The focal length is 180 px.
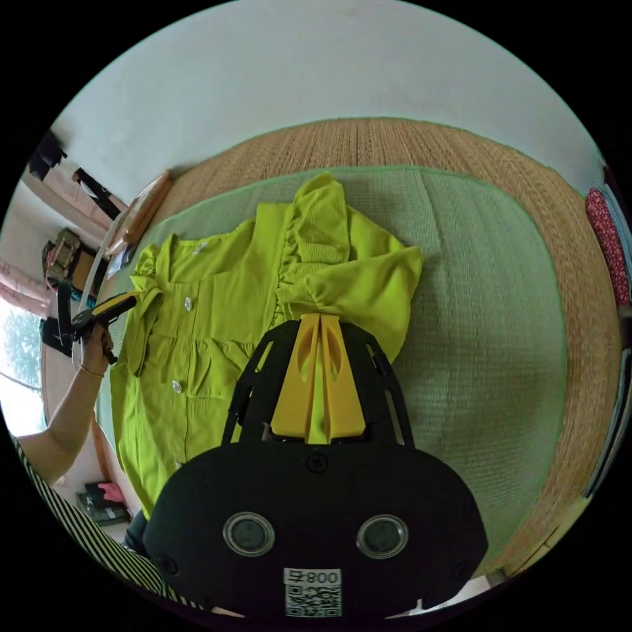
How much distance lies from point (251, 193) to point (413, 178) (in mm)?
268

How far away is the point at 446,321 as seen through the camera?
0.502 feet

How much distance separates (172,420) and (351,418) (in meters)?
0.294

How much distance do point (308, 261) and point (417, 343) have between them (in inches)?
5.23

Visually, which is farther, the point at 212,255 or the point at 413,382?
the point at 212,255

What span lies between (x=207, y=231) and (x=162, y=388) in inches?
11.09

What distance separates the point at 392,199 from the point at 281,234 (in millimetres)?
150

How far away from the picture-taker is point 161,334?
0.246m

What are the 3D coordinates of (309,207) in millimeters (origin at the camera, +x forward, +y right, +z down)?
(184, -11, -127)

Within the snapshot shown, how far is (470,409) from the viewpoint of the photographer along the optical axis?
127mm

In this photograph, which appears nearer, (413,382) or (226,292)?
(413,382)

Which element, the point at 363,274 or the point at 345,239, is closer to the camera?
the point at 363,274

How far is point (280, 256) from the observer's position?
0.664ft

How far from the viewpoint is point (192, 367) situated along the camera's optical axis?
0.694 ft

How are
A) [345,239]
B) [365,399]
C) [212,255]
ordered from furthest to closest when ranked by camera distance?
[212,255], [345,239], [365,399]

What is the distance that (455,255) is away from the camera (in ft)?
0.538

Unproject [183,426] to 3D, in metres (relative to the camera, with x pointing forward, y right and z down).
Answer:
(0.194, -0.194, 0.149)

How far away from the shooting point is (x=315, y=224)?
0.612ft

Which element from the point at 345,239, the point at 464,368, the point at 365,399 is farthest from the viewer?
the point at 345,239

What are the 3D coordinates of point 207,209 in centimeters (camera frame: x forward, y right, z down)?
(30.0, -23.4, -23.1)

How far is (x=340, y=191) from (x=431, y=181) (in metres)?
0.153

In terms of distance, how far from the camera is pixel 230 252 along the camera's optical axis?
0.772 ft

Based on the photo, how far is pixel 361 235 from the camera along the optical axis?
0.571 feet
